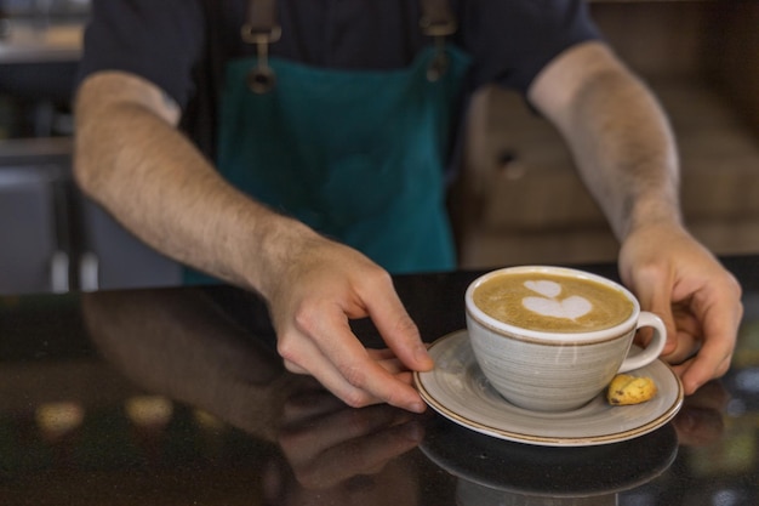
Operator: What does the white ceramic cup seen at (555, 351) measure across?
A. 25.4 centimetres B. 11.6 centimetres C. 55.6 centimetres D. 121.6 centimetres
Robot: B. 11.6 centimetres
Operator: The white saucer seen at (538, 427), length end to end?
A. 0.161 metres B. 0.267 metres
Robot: A. 0.161 metres
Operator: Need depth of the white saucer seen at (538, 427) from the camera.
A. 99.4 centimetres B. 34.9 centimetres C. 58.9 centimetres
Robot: A. 99.4 centimetres
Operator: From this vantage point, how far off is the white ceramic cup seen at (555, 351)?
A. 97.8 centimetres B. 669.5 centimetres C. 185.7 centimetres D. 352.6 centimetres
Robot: A. 97.8 centimetres
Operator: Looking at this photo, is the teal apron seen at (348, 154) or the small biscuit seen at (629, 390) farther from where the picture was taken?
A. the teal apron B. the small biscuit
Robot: A. the teal apron
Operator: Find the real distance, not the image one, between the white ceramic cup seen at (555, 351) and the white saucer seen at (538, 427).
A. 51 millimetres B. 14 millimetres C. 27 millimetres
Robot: A. 51 millimetres
